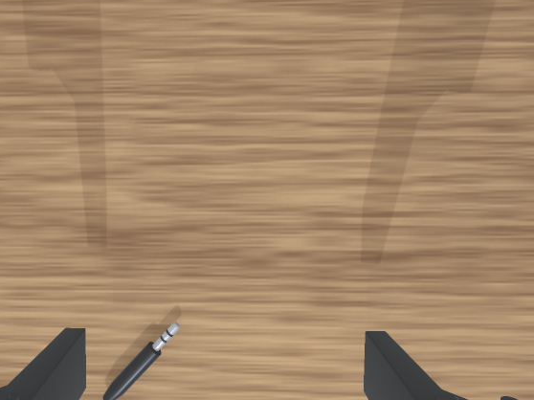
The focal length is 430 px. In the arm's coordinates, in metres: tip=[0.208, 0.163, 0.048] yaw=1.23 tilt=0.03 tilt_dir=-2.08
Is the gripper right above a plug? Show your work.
Plug: at (139, 365)
Spot straight below the gripper: (227, 325)
Error right in the image ≈ -0.035 m
Error up in the image ≈ -0.014 m
Image right, in the arm's axes = (cos(yaw), sin(yaw)) = (cos(1.23), sin(1.23)) = (0.334, 0.942)
Image up, in the arm's axes = (-sin(yaw), cos(yaw)) = (-0.942, 0.334)
Move = error right * image right + error up * image up = -0.035 * (0.334, 0.942) + (-0.014) * (-0.942, 0.334) = (0.001, -0.038) m
New position = tip + move = (0.208, 0.163) + (0.001, -0.038) = (0.209, 0.125) m
Length of the move = sqrt(0.001^2 + (-0.038)^2) = 0.038 m
Lined up (within 0.02 m)? 0.038 >= 0.02, so no
